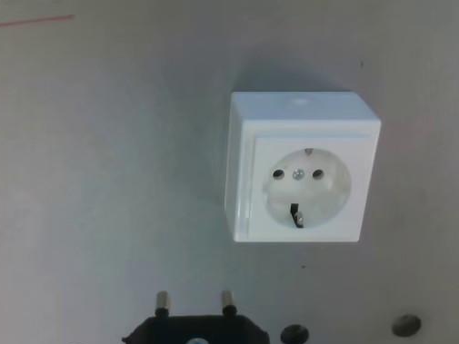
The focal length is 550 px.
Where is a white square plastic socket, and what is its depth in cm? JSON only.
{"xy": [303, 147], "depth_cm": 24.1}
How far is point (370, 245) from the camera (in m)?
0.325
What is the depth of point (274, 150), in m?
0.241
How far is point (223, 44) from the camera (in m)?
0.271
